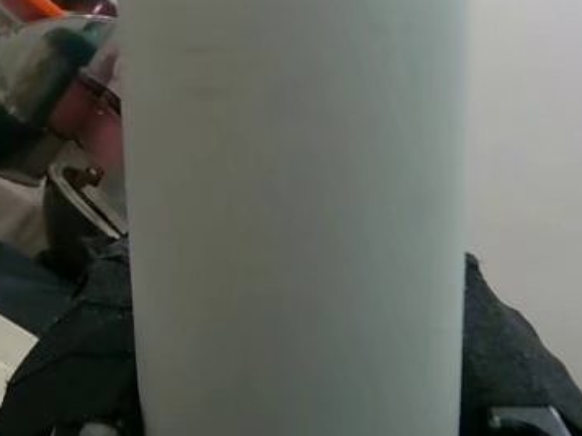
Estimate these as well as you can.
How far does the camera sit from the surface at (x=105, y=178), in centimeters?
Around 109.9 cm

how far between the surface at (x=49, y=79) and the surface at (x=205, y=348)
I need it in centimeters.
Around 112.7 cm

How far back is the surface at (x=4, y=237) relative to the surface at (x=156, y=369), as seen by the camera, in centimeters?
Around 104.1 cm

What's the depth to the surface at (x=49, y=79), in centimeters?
Around 108.3 cm

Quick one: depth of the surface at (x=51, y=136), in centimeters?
Around 116.7 cm

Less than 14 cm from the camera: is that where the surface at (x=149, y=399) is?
Yep

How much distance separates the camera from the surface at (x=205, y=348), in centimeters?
Around 5.8 cm

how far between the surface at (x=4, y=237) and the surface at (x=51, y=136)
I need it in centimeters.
Around 20.1 cm

